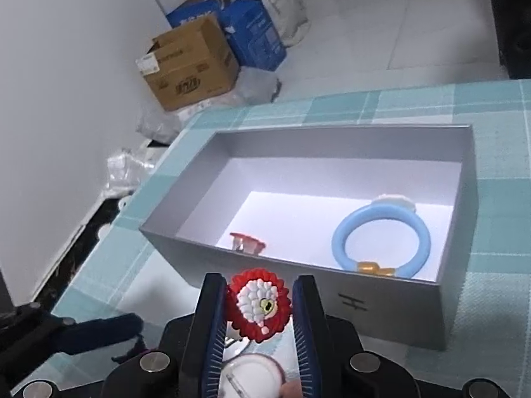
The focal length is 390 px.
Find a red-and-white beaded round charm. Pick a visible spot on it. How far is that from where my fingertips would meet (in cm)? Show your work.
Where the fingertips would meet: pixel (263, 292), depth ≈ 12.9 cm
Red-and-white beaded round charm: pixel (259, 307), depth ≈ 10.9 cm
Ahead = object depth - fingertip depth = 10.9 - 12.9 = -2.0 cm
Right of the fingertips ≈ -0.1 cm
Down from the fingertips ≈ -0.1 cm
Straight-line distance = √(ahead² + right² + down²) = √((-2.0)² + (-0.1)² + (-0.1)²) = 2.0 cm
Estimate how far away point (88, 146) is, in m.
1.134
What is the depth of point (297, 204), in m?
0.286
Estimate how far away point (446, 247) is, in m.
0.138
